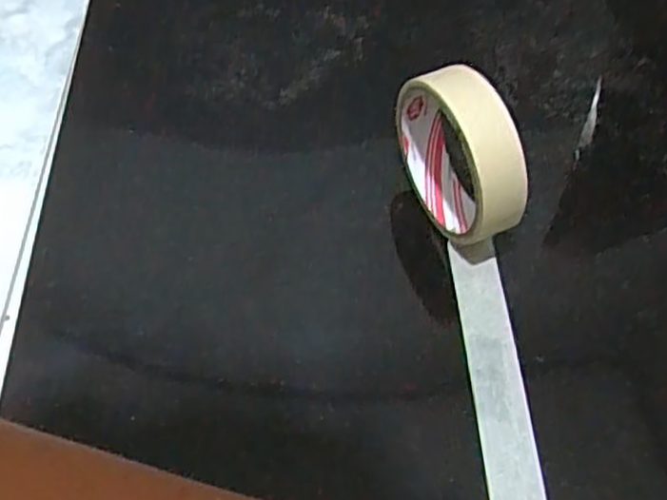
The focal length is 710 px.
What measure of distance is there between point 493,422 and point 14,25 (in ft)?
1.393

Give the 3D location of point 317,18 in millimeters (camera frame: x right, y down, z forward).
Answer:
(-11, -163, 497)

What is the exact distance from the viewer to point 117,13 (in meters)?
0.499

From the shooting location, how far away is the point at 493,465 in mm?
320

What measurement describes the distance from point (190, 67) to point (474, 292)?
0.821 feet

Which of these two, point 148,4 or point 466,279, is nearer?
point 466,279

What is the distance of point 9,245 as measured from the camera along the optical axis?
1.442ft

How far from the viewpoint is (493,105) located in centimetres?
32.5

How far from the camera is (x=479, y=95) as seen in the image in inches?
12.83

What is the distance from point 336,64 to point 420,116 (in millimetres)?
150

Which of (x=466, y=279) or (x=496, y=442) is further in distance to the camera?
(x=466, y=279)

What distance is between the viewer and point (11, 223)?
432 millimetres

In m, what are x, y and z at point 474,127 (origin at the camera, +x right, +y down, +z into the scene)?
(0.065, -0.056, 0.327)

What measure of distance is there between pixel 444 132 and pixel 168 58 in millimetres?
207

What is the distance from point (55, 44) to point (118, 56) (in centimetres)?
5.4

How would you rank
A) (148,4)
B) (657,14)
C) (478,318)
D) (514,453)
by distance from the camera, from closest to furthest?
(514,453) → (478,318) → (657,14) → (148,4)

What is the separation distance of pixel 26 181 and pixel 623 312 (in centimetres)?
43.3

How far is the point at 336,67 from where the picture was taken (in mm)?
514

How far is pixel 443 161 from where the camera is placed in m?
0.386

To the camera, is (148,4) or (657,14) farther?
(148,4)

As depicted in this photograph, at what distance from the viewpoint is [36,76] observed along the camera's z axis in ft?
1.564

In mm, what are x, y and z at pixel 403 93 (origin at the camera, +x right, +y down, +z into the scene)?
(37, -82, 373)

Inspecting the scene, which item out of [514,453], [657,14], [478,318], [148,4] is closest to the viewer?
[514,453]
